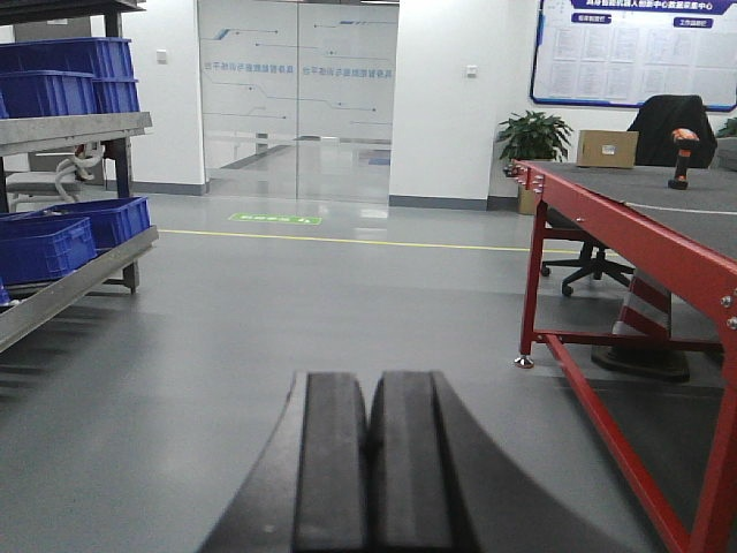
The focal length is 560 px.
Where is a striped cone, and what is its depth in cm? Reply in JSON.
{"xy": [646, 308], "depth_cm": 224.3}
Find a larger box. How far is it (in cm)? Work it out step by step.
Position in the image: (602, 149)
Edges: (579, 148), (635, 150)
Size in pixels = sqrt((635 - 579)^2 + (150 - 148)^2) = 56 px
Physical size ≈ 23.3 cm
Depth = focal length * physical size / size in pixels = 560 * 23.3 / 56 = 233.0 cm
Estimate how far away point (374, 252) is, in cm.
382.0
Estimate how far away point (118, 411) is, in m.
1.849
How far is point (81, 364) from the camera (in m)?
2.142
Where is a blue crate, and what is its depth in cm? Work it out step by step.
Position in the image: (31, 92)
Edges: (47, 70), (49, 115)
Size in pixels = sqrt((49 - 47)^2 + (115 - 70)^2) = 45 px
Physical size ≈ 14.2 cm
Depth = focal length * physical size / size in pixels = 560 * 14.2 / 45 = 176.7 cm
